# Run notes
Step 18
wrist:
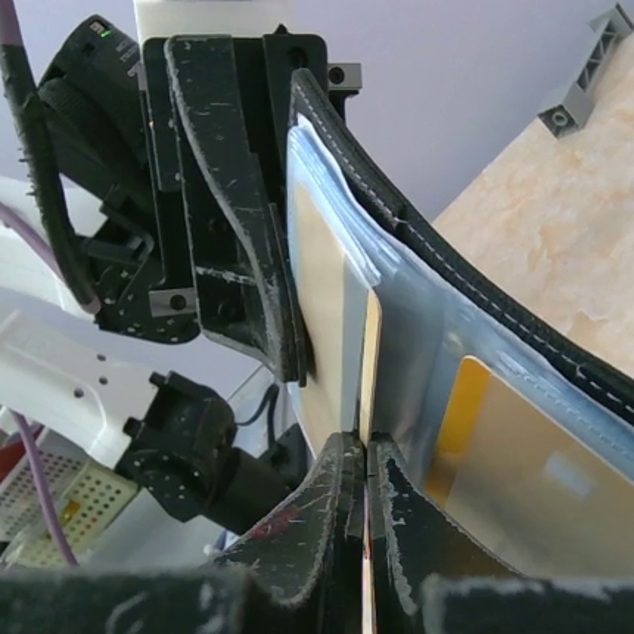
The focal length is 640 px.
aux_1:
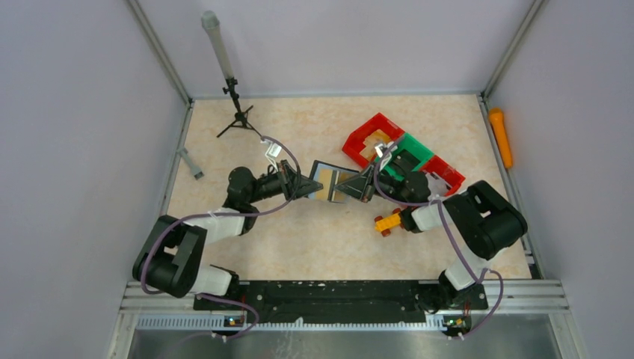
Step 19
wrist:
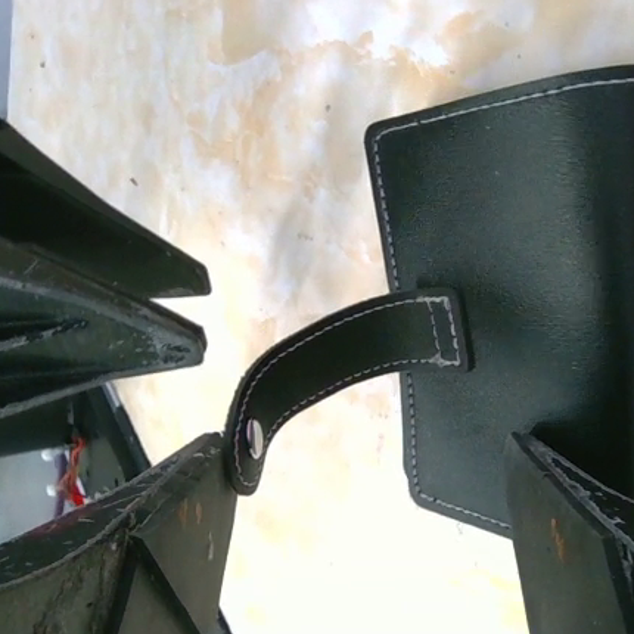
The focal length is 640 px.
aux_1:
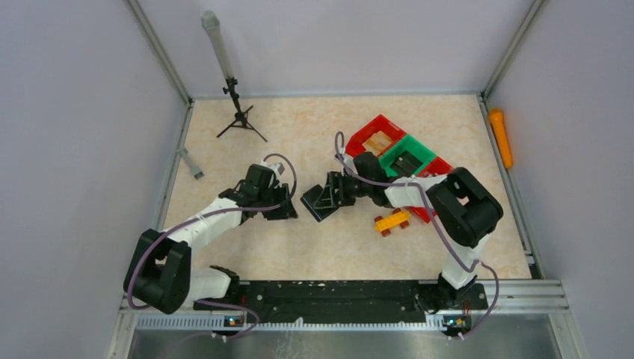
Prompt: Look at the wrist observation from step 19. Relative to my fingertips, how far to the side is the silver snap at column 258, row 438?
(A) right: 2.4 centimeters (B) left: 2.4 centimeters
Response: (B)

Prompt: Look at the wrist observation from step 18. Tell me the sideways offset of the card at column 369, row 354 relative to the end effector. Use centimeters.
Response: right: 0.1 centimeters

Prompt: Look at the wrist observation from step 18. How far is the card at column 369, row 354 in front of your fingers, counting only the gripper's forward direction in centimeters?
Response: 0.9 centimeters

